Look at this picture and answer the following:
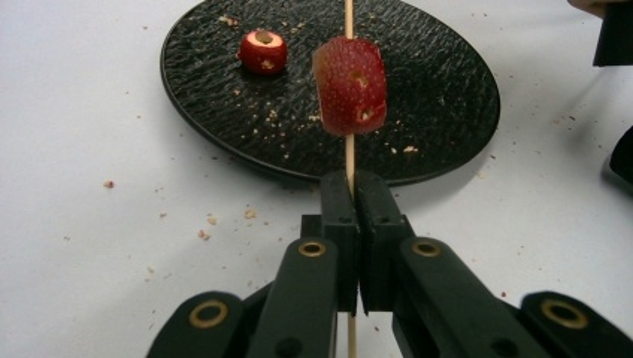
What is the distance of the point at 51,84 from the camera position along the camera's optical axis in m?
0.19

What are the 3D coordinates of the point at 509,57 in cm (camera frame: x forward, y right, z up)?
(27.9, 17.0, 10.6)

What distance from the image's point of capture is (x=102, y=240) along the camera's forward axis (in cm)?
13.6

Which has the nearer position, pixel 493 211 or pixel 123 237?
pixel 123 237

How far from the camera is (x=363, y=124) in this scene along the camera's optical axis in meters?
0.09

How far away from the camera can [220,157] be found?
172 millimetres

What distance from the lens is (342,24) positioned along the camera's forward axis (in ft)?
0.83

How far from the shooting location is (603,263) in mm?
161

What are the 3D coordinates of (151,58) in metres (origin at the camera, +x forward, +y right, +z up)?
(0.216, -0.110, 0.081)

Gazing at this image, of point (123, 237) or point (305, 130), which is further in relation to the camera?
point (305, 130)

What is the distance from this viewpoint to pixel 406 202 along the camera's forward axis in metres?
0.17

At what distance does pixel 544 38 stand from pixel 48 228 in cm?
41.0

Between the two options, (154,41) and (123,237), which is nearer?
(123,237)

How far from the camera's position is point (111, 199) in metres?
0.15

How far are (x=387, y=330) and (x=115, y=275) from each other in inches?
4.35

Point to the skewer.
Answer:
(348, 160)

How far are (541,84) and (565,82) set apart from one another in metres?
0.03

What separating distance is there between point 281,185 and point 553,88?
239 millimetres
